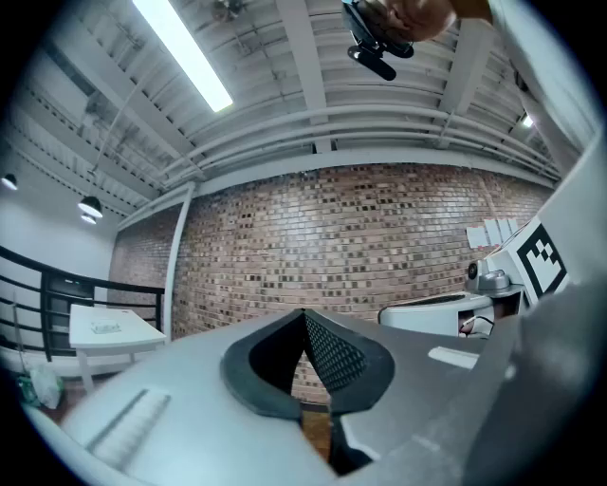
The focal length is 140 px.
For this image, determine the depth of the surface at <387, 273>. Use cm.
around 108 cm
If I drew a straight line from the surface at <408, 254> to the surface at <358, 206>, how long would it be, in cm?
around 64 cm
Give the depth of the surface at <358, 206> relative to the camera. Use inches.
around 52 in
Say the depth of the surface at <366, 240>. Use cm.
around 121 cm
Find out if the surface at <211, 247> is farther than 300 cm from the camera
no
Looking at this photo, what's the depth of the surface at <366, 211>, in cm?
around 129 cm
